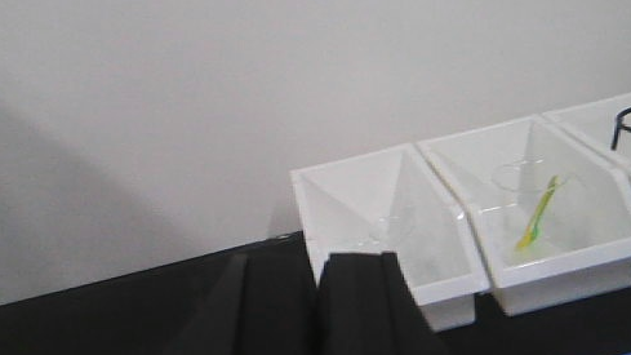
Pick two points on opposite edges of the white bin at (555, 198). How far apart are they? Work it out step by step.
Real size ≈ 15.0 cm
Opposite edges: (478, 237), (614, 169)
Apparent size = √((614 − 478)² + (237 − 169)²) = 152 px
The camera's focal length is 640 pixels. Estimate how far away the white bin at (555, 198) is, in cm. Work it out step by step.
Depth = focal length × real size ÷ apparent size = 640 × 15.0 ÷ 152 = 63.2 cm
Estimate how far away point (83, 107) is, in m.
0.773
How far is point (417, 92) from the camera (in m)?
0.808
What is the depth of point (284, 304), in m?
0.099
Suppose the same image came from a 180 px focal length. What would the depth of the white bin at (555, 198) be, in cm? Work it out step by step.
Depth = focal length × real size ÷ apparent size = 180 × 15.0 ÷ 152 = 17.8 cm
